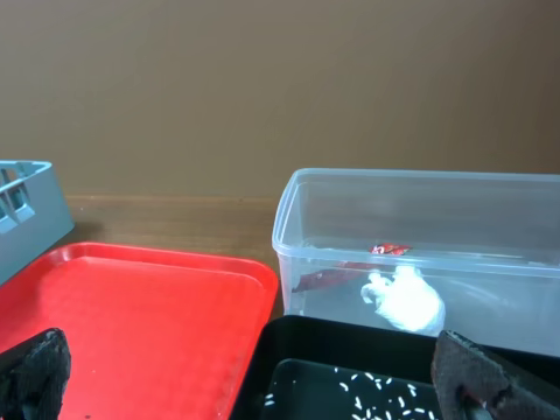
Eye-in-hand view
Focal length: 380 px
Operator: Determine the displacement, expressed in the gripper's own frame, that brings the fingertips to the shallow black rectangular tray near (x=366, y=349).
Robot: right by 3.6 inches / down by 6.1 inches / forward by 6.2 inches
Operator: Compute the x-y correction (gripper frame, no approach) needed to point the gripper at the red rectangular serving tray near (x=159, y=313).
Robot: left by 3.7 inches / down by 7.2 inches
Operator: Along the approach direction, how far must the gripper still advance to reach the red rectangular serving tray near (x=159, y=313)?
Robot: 9.1 inches
